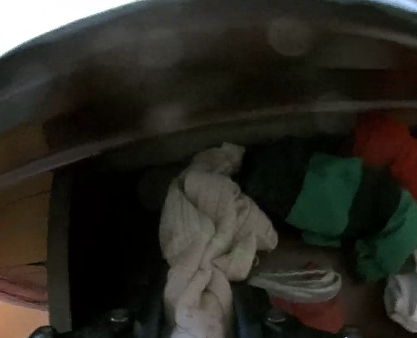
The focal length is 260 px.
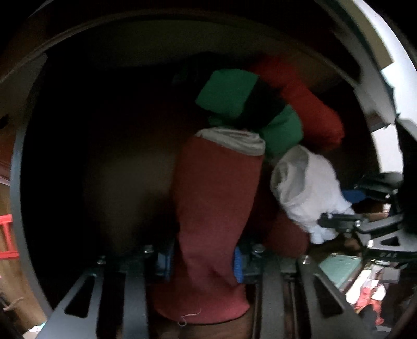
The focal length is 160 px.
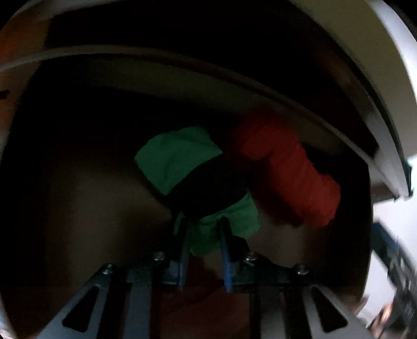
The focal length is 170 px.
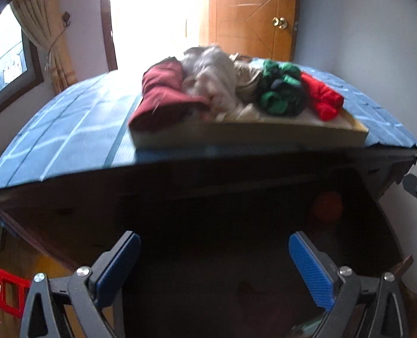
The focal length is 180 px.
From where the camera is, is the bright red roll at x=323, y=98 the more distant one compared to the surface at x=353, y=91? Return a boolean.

false

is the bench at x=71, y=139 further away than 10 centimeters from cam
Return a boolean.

true

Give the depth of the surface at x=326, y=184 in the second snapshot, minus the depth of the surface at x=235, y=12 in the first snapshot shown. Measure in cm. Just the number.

3.9

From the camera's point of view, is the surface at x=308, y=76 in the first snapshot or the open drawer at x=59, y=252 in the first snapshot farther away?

open drawer at x=59, y=252 in the first snapshot

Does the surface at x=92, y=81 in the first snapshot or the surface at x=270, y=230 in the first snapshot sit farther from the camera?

surface at x=270, y=230 in the first snapshot

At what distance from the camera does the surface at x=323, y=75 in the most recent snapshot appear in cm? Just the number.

55.6

